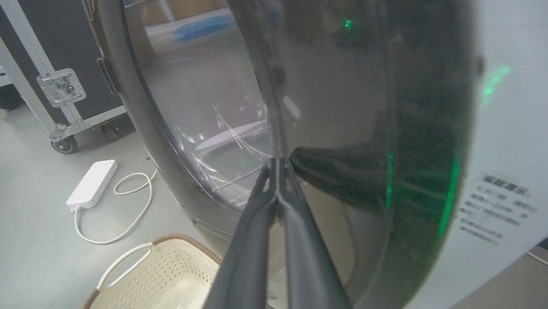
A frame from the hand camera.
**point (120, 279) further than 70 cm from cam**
no

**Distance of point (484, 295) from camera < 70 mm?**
no

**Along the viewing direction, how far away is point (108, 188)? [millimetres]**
Roughly 805 mm.

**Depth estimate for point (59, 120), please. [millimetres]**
That's 815 mm.

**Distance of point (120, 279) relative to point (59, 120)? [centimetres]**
Estimated: 79.8 cm.

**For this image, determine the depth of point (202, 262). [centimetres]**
Close to 46.6 cm.

